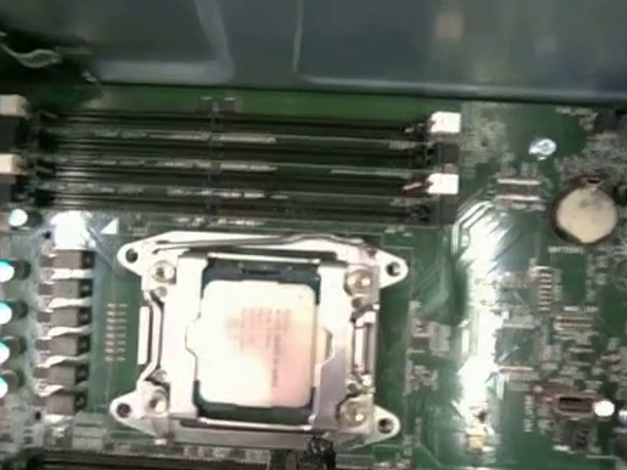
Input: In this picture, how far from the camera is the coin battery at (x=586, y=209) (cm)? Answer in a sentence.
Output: The estimated depth of the coin battery at (x=586, y=209) from the camera is 21.1 centimetres.
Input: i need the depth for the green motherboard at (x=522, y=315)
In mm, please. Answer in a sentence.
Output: The range from the camera to the green motherboard at (x=522, y=315) is 213 millimetres.
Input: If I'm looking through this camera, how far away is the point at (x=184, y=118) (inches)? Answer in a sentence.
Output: Along the camera's viewing axis, the point at (x=184, y=118) is 8.1 inches out.
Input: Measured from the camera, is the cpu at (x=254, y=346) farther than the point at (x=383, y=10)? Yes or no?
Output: yes
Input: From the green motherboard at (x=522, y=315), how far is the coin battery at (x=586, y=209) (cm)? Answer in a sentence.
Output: As the crow flies, the green motherboard at (x=522, y=315) to the coin battery at (x=586, y=209) is 4.4 centimetres.
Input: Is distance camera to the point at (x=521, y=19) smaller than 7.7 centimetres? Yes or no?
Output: no
